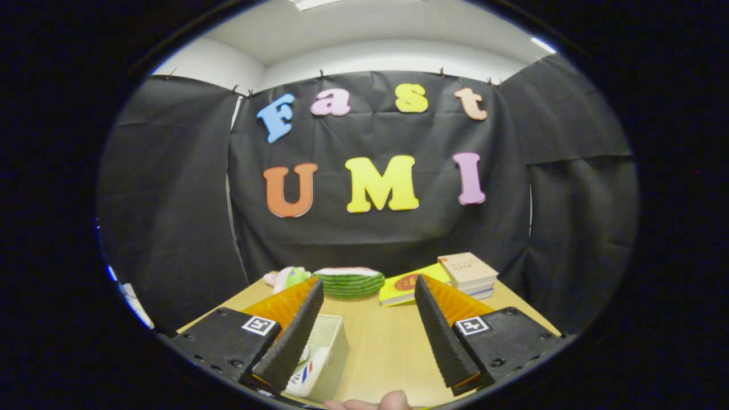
<question>Work out how far the point at [288, 230] is from the camera's viewpoint.</question>
<answer>88.9 cm</answer>
<question>How far back from the lens is the point at [304, 275]?</question>
<answer>69.0 cm</answer>
<question>dist the point at [304, 275] to the point at [300, 151]?</question>
<answer>71.5 cm</answer>
<question>What's the z-distance of the point at [400, 238] from the camera?</question>
<answer>86.4 cm</answer>
<question>I want to know how far the point at [462, 240] is from the camera.</question>
<answer>86.2 cm</answer>
<question>depth from camera for the point at [300, 151]</question>
<answer>90.0 cm</answer>
